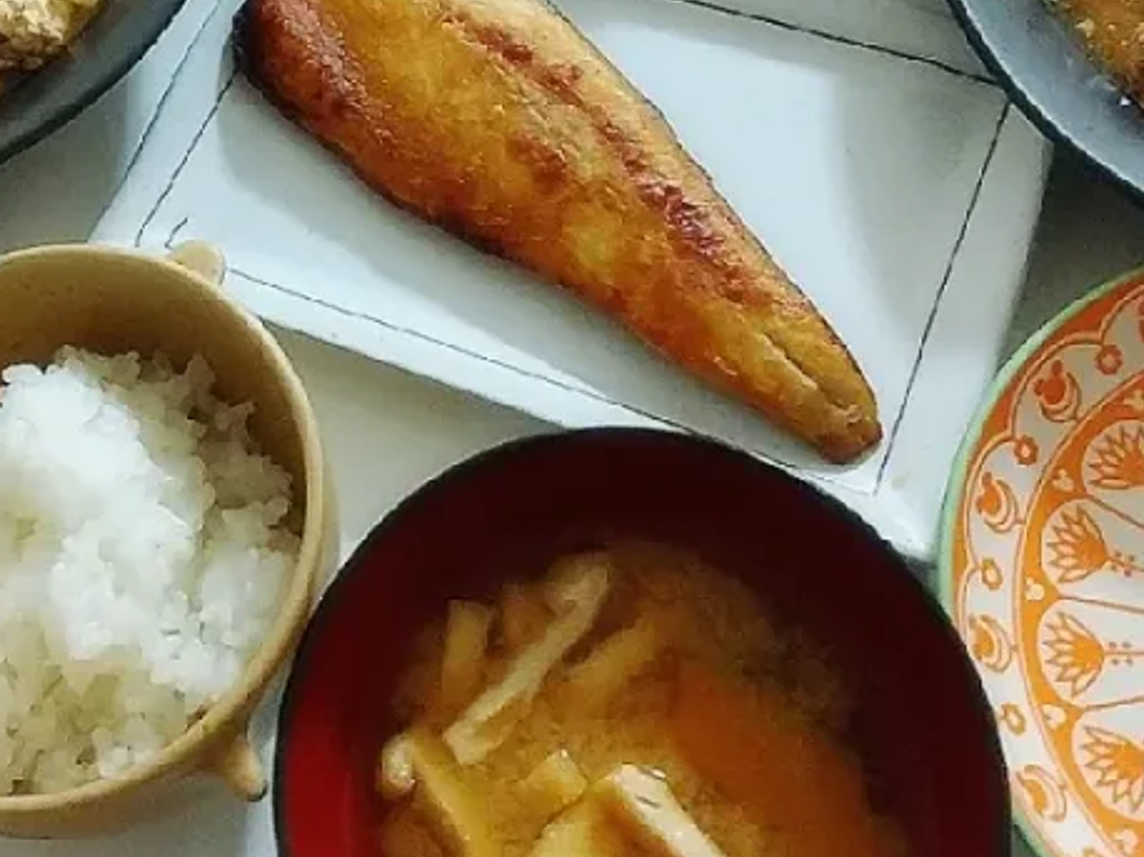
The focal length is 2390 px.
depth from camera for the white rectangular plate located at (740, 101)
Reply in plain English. The scene depth at the white rectangular plate located at (740, 101) is 0.560 metres.
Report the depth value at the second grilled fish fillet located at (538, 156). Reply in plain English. The distance between the lens and the second grilled fish fillet located at (538, 156) is 0.541 metres.
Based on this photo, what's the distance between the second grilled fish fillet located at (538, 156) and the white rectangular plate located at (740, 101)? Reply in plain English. The vector from the second grilled fish fillet located at (538, 156) to the white rectangular plate located at (740, 101) has a length of 0.054 metres.
